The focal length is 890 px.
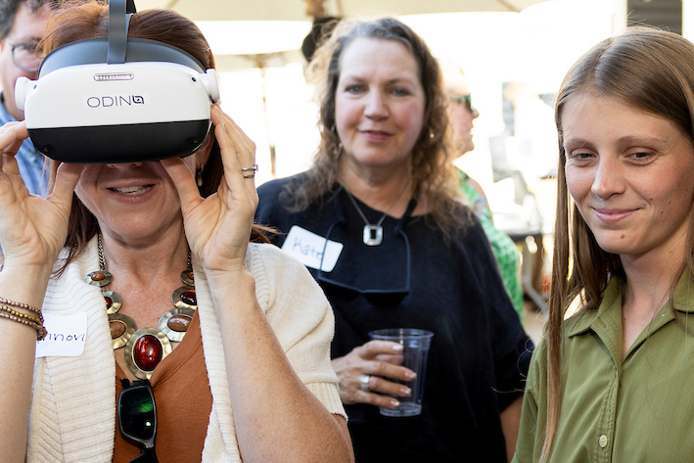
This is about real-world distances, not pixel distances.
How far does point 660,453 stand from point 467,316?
1.19 m

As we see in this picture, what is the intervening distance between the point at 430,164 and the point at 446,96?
257mm

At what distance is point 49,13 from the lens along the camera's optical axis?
8.01 feet

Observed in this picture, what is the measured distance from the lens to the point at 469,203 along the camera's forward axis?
10.00ft

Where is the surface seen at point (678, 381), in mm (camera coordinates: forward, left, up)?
(1265, -480, -216)

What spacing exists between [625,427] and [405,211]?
4.23 feet

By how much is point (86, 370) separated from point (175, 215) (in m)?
0.32

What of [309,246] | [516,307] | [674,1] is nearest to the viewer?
[309,246]

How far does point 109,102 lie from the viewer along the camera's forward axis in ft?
4.44

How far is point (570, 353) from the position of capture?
1515mm

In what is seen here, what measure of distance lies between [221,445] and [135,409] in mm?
151

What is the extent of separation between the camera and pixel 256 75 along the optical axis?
11324mm

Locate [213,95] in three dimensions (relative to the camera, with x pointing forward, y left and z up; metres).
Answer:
(1.51, 0.22, 0.23)

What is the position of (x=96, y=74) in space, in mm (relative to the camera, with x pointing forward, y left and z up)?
(1359, 372, 232)

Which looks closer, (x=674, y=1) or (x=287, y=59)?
(x=287, y=59)

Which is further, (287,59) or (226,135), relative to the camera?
(287,59)

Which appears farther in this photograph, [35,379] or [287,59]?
[287,59]

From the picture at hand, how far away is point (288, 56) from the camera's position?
749cm

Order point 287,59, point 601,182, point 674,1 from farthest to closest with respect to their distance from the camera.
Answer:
point 674,1 → point 287,59 → point 601,182

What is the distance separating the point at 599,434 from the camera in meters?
1.34

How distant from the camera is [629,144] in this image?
4.47 ft

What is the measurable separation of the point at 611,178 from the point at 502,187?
28.0ft

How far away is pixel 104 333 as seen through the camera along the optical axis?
1.49m
